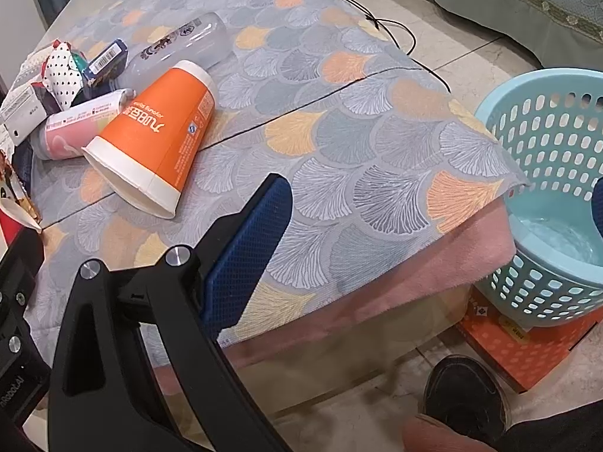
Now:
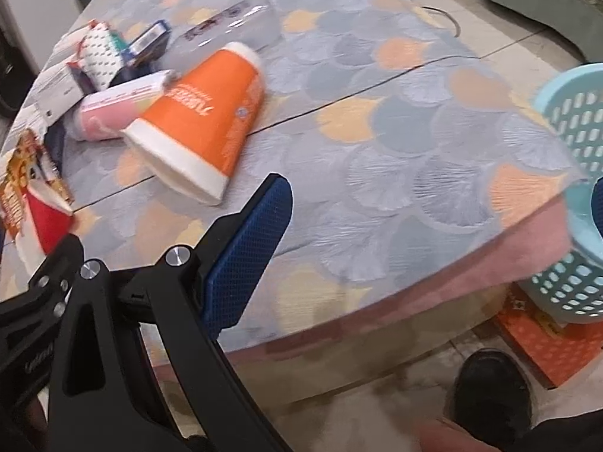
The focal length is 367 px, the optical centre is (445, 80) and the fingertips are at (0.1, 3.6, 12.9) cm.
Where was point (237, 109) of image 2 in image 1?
[188, 126]
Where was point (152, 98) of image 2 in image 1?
[110, 117]
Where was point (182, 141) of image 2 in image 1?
[137, 158]
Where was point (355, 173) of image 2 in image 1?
[298, 185]
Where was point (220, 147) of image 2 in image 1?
[173, 162]
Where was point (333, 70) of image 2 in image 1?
[280, 85]
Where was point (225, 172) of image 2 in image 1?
[177, 186]
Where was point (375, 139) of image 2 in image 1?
[317, 151]
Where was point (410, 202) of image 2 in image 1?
[350, 211]
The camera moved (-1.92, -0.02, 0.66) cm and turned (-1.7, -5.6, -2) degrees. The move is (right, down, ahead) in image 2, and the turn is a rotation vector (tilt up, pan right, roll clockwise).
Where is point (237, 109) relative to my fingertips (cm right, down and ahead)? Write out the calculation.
In image 1: (188, 126)
Lens distortion: too large to triangulate
Estimated depth ≈ 23.1 cm
Right of the camera ≈ -14.9 cm
Down from the camera ≈ 2.1 cm
Offset = (right, down, depth) − fingertips = (-14.9, 2.1, 23.1) − (0.1, 3.6, 12.9) = (-15.0, -1.5, 10.2) cm
Between the fingers? no
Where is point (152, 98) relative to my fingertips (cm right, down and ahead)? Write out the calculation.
In image 1: (110, 117)
Lens distortion: too large to triangulate
Estimated depth ≈ 22.3 cm
Right of the camera ≈ -23.5 cm
Down from the camera ≈ 1.5 cm
Offset = (right, down, depth) − fingertips = (-23.5, 1.5, 22.3) − (0.1, 3.6, 12.9) = (-23.6, -2.1, 9.4) cm
Between the fingers? no
